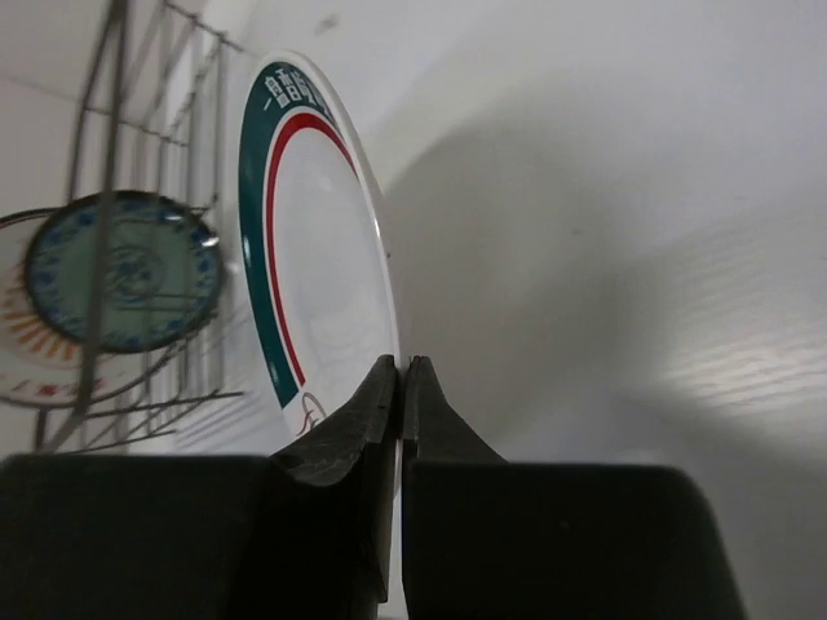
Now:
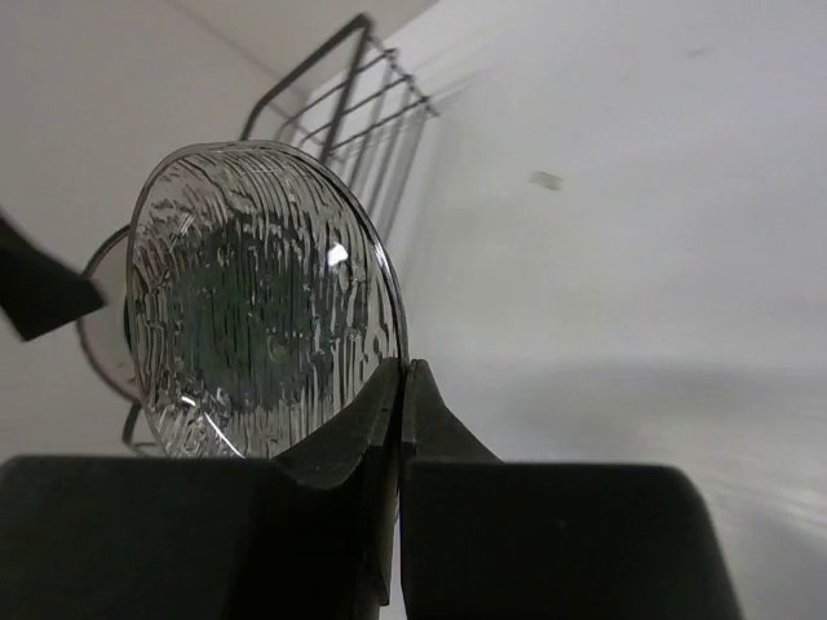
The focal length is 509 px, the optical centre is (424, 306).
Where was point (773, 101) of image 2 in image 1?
out of view
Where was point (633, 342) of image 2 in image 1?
[416, 79]
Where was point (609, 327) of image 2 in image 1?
[397, 84]
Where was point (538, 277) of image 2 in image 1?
[341, 96]
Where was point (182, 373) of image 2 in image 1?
out of view
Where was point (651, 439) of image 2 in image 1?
[448, 134]
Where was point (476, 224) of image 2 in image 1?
hidden
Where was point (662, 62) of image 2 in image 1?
out of view
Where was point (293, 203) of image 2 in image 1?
out of view
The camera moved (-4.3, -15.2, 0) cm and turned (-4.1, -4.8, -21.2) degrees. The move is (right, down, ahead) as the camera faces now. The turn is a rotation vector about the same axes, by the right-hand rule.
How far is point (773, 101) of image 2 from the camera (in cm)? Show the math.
Match in image 1: out of view, so can't triangulate
Estimated depth ≈ 25.8 cm
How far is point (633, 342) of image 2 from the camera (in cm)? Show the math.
Match in image 1: (416, 79)
Lens distortion: small
Corrected for the turn = (416, 79) rotated by (4.1, 4.8, 21.2) degrees = (552, 53)
Parallax in y = 53 - 342 = -289 px
Pixels from centre = 53 - 306 = -253 px
Depth = (focal length · move down - pixels from centre · move ahead) / parallax = (509 · (-15.2) - (-253) · 0) / (-289) = (-7736.8 - 0) / (-289) = -7736.8 / (-289) = 26.8 cm
